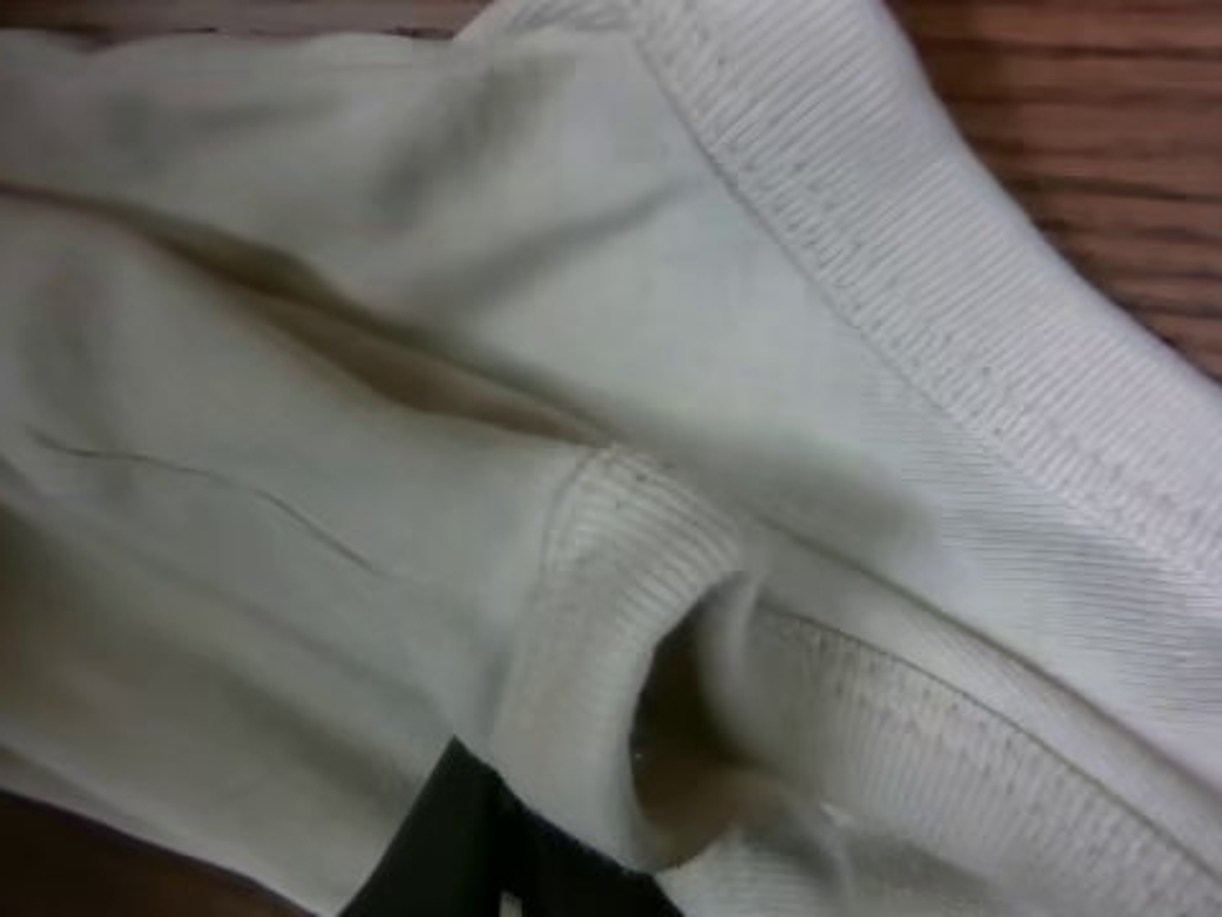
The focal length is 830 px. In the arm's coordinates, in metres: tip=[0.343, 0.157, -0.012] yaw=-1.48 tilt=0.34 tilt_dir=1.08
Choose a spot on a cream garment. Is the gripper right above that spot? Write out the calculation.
Cream garment: at (215, 314)
Where the gripper would land: (525, 758)
Error right in the image: about -0.037 m
Error up in the image: about 0.050 m
Image right, in the arm's axes = (cos(yaw), sin(yaw)) = (cos(-1.48), sin(-1.48)) = (0.091, -0.996)
Image up, in the arm's axes = (-sin(yaw), cos(yaw)) = (0.996, 0.091)
Move = error right * image right + error up * image up = -0.037 * (0.091, -0.996) + 0.050 * (0.996, 0.091) = (0.046, 0.041) m
New position = tip + move = (0.343, 0.157) + (0.046, 0.041) = (0.389, 0.198) m
Length of the move = sqrt(0.046^2 + 0.041^2) = 0.062 m
Lined up (within 0.02 m)? 0.062 >= 0.02, so no
